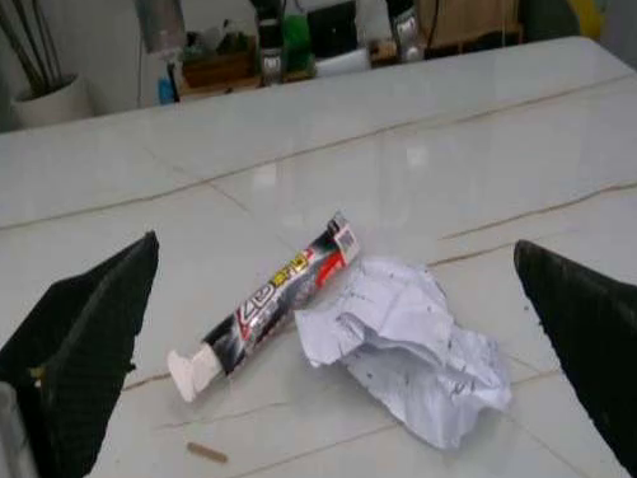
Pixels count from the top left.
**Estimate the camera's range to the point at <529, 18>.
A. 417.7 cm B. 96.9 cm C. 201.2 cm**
C. 201.2 cm

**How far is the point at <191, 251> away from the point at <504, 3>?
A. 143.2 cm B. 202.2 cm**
B. 202.2 cm

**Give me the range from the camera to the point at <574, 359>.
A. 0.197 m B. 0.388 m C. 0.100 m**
C. 0.100 m

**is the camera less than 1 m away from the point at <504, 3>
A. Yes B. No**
B. No

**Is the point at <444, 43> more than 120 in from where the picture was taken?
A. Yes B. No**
B. No

